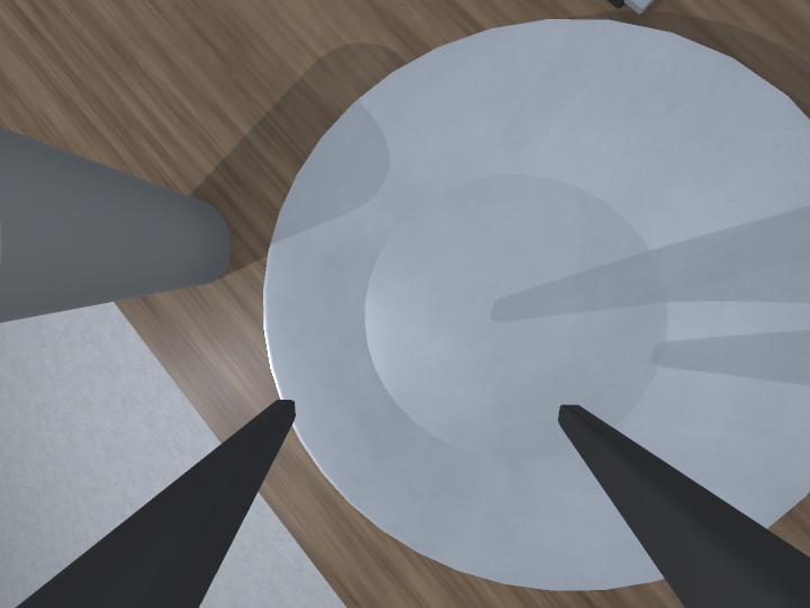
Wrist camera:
How far is the point at (429, 467) displaced vertically from the end effector's aim, in the end effector frame?
(A) down 0.061 m (B) up 0.061 m
A
Align with the plate @ (547, 289): left or right?
(A) right (B) left
A
How much more must the gripper move forward for its fingers to be level with the plate @ (547, 289)?
(A) 0.041 m (B) 0.024 m
A
Sideways, where's the point at (429, 467) compared to the fingertips?
Right 0.005 m.
If I wanted my jaws lined up with the point at (548, 257), how far would I slide sideways?
(A) right 0.061 m (B) left 0.061 m
A
How far must you still advance to be level with the point at (429, 467)?
(A) 0.039 m (B) 0.080 m
A
